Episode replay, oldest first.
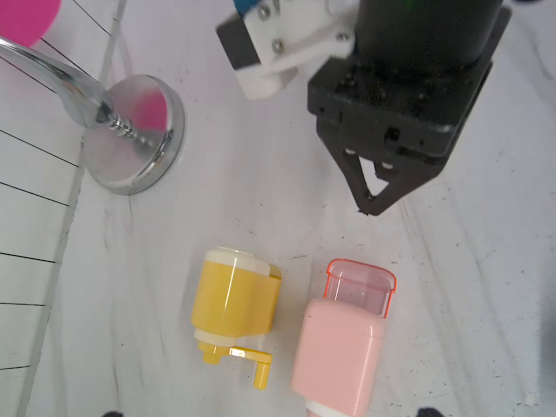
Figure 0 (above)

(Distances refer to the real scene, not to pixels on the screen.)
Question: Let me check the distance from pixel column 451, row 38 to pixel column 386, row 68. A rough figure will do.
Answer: About 1 inch

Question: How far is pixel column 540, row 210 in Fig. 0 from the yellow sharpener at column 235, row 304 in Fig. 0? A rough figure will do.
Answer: About 10 inches

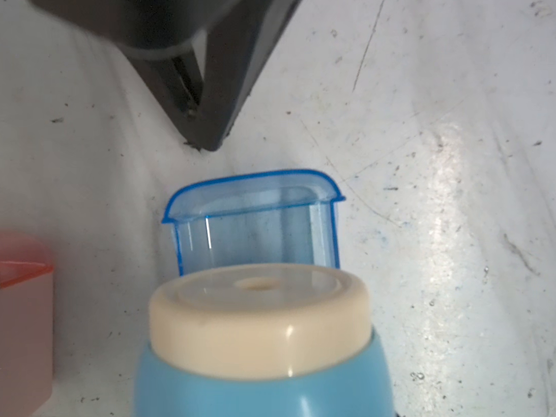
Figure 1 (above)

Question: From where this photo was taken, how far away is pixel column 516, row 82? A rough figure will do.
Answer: About 5 inches

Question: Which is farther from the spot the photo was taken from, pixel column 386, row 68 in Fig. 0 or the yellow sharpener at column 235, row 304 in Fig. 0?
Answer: The yellow sharpener at column 235, row 304 in Fig. 0

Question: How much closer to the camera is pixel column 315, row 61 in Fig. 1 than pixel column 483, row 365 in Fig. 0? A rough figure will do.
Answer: 5 inches

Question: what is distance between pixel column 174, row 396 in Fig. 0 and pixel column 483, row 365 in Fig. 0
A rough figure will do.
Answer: About 11 inches

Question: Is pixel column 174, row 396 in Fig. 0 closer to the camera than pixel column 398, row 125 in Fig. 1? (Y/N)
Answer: N

